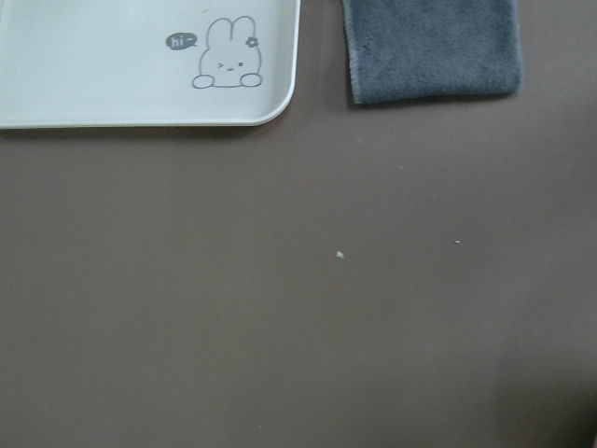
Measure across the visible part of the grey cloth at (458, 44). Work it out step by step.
True size ≈ 12.2 cm
Edge pixels: (349, 52), (519, 41)
Size in the image = √((519 − 349)² + (52 − 41)²) = 170 px
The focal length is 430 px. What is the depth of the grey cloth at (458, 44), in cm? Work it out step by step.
Depth = focal length × true size / size in the image = 430 × 12.2 / 170 = 30.9 cm
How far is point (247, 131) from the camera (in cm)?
34.9
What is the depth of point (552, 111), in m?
0.310
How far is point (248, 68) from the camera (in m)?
0.355
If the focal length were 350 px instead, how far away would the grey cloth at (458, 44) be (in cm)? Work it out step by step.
Depth = focal length × true size / size in the image = 350 × 12.2 / 170 = 25.1 cm
